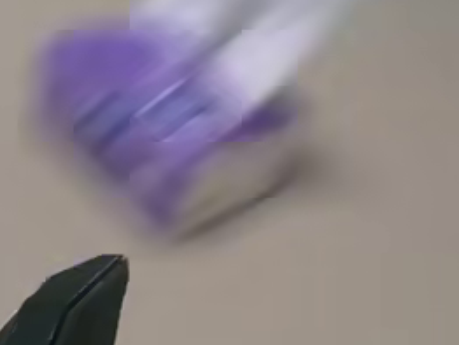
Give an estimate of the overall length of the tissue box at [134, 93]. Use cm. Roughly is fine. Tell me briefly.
Estimated 16 cm.

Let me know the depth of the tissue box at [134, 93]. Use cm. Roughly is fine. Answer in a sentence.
It's about 37 cm away.

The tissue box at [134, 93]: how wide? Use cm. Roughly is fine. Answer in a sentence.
My estimate is 9 cm.

